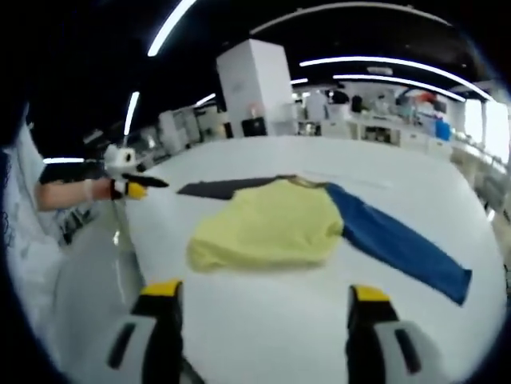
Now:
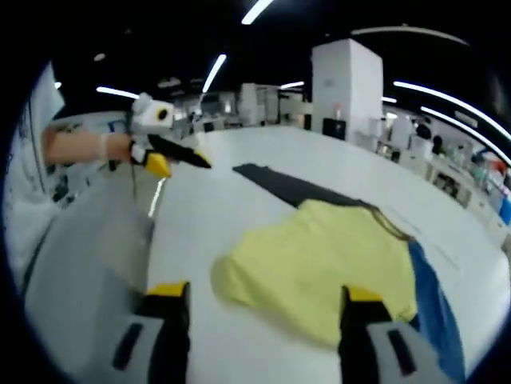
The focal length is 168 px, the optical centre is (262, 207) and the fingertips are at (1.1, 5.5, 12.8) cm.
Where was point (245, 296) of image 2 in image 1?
[214, 259]
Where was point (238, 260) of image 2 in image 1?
[199, 238]
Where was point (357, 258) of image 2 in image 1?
[284, 211]
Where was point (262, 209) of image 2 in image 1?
[207, 210]
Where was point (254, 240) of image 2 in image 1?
[206, 225]
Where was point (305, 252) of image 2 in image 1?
[244, 221]
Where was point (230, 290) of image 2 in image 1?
[201, 259]
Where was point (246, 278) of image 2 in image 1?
[209, 246]
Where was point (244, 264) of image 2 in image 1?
[204, 239]
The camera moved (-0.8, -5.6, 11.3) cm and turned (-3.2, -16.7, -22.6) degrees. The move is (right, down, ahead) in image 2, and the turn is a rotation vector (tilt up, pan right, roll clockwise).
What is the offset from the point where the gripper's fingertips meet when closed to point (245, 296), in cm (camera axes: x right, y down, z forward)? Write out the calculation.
Same point in image 1: (214, 259)
Lens distortion: too large to triangulate
Estimated depth ≈ 18.7 cm
Right of the camera ≈ -2.1 cm
Down from the camera ≈ 11.1 cm
Offset = (right, down, depth) - fingertips = (-2.1, 11.1, 18.7) - (1.1, 5.5, 12.8) = (-3.2, 5.6, 5.9) cm
Between the fingers? no
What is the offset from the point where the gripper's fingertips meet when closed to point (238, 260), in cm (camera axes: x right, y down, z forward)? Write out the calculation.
Same point in image 1: (199, 238)
Lens distortion: small
Without the rotation = (199, 238) rotated by (3.2, 16.7, 22.6) degrees = (245, 211)
Parallax in y = 211 - 260 = -49 px
Pixels from centre = 211 - 207 = 4 px
Depth = (focal length × move down - pixels from centre × move ahead) / parallax = (168 × (-5.6) - 4 × 11.3) / (-49) = (-940.8 - 45.2) / (-49) = -986 / (-49) = 20.1 cm
Right of the camera ≈ -3.1 cm
Down from the camera ≈ 6.7 cm
Offset = (right, down, depth) - fingertips = (-3.1, 6.7, 20.1) - (1.1, 5.5, 12.8) = (-4.2, 1.2, 7.3) cm
Between the fingers? no
